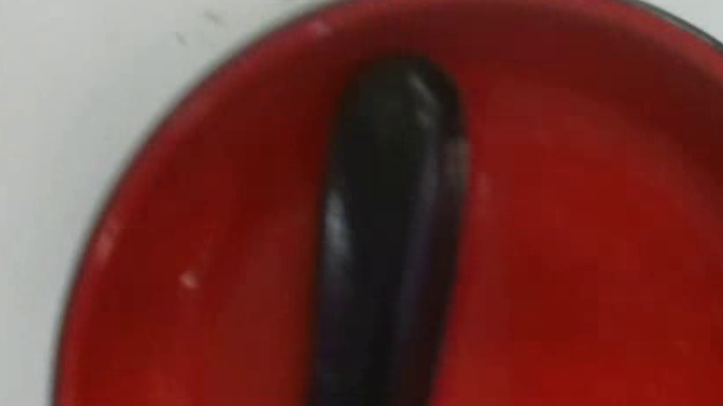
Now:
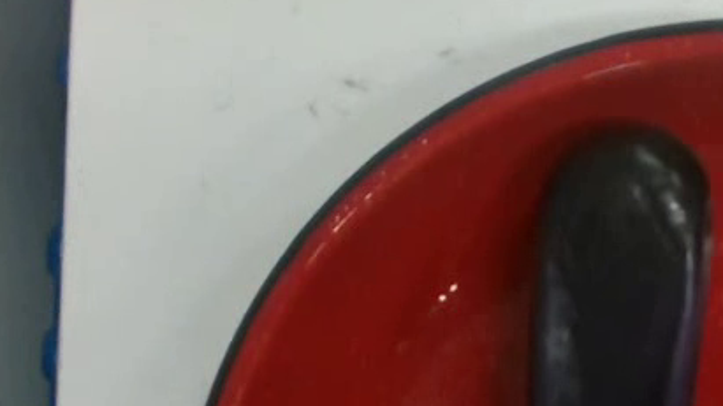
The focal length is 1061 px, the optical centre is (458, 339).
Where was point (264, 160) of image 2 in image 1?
[141, 80]
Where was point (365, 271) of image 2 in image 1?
[206, 166]
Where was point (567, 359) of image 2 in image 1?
[346, 232]
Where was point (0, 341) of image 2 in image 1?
out of view
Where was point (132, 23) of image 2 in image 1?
out of view
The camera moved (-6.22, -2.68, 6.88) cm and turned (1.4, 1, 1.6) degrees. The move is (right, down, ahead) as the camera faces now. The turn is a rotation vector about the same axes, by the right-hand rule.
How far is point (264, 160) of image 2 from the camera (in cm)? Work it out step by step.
Match in image 1: (141, 80)
Lens distortion: small
Without the rotation = (141, 80) rotated by (-1.4, -1, -1.6) degrees = (116, 115)
Shift in x = 116 - 264 = -148 px
Pixels from centre = 116 - 458 = -342 px
Depth = (focal length · move right - pixels from centre · move ahead) / shift = (1061 · (-6.22) - (-342) · 6.88) / (-148) = (-6599.42 - (-2352.96)) / (-148) = -4246.46 / (-148) = 28.7 cm
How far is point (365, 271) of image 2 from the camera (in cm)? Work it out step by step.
Match in image 1: (206, 166)
Lens distortion: small
Without the rotation = (206, 166) rotated by (-1.4, -1, -1.6) degrees = (183, 199)
Shift in x = 183 - 365 = -182 px
Pixels from centre = 183 - 458 = -275 px
Depth = (focal length · move right - pixels from centre · move ahead) / shift = (1061 · (-6.22) - (-275) · 6.88) / (-182) = (-6599.42 - (-1892)) / (-182) = -4707.42 / (-182) = 25.9 cm
